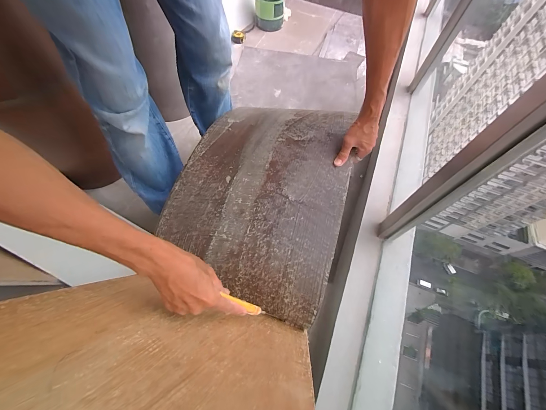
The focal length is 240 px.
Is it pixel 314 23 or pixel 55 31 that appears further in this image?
pixel 314 23

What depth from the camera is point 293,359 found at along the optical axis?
36.4cm

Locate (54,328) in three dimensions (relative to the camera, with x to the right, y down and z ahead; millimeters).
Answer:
(-222, 126, 241)

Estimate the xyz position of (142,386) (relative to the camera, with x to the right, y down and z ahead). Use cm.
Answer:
(-11.8, 16.4, 21.5)

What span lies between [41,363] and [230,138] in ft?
1.567

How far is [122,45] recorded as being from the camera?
380mm

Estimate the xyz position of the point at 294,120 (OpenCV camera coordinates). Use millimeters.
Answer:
(53, -211, 591)

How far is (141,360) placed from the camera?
24.5 cm

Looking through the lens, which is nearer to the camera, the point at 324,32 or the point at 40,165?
the point at 40,165

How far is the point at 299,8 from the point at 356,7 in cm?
33.9

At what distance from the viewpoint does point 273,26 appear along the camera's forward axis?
134.5 cm

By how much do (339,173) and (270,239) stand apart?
0.699ft

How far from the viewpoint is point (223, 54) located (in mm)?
497

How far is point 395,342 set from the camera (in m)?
0.551

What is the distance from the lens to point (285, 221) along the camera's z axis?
0.480m

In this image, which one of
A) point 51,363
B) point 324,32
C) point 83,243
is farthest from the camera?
point 324,32

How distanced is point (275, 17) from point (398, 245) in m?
1.308

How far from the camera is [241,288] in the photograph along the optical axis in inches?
18.54

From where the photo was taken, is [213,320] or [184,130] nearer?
[213,320]

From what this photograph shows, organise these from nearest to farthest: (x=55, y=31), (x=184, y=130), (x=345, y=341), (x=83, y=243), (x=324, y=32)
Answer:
(x=83, y=243) < (x=55, y=31) < (x=345, y=341) < (x=184, y=130) < (x=324, y=32)

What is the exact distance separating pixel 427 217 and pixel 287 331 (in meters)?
0.404

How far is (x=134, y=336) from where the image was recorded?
0.275m

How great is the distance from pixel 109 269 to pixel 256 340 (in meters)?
0.624
